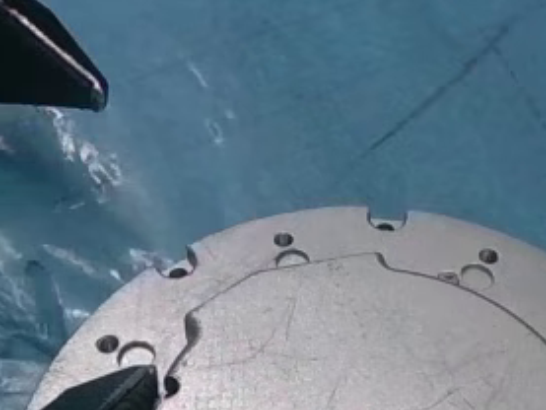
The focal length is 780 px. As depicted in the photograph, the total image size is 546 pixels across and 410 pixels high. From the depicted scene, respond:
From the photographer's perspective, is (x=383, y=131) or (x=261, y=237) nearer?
(x=261, y=237)

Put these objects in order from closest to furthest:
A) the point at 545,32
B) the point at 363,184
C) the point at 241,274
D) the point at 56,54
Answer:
the point at 241,274, the point at 56,54, the point at 363,184, the point at 545,32

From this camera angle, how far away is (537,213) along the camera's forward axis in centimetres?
17.7

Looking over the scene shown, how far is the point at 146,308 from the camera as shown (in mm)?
115

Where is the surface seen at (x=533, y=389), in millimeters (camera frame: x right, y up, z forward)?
(34, -24, 98)

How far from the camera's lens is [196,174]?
18.0 cm

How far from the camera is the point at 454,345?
10.3 cm

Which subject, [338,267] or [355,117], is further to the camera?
[355,117]

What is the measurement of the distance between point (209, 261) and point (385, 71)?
0.097 metres

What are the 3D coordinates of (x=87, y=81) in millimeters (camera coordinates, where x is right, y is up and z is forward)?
(-35, 23, 152)

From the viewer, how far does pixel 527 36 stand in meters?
0.209

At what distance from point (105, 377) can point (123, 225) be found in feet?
0.255

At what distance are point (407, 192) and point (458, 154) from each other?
0.056 ft

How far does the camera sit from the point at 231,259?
12.1 cm

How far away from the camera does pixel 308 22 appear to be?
0.209 metres

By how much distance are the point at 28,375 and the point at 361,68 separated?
0.109 meters

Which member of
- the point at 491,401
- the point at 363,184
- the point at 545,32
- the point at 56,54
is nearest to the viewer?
the point at 491,401

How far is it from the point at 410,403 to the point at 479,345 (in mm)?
13

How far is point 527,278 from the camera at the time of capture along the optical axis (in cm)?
11.6

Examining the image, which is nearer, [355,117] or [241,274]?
[241,274]

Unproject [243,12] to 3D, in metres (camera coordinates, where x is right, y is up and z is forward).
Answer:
(-0.007, 0.049, 0.211)

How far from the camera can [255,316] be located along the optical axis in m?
0.108
